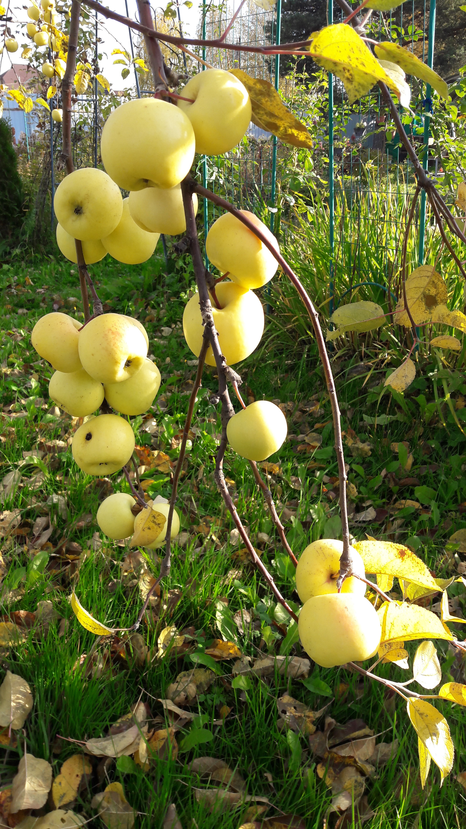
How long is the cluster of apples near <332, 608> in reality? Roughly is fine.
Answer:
92 millimeters
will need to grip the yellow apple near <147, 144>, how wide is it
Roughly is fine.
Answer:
64 millimeters
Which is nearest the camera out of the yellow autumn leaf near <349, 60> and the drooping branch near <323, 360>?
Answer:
The yellow autumn leaf
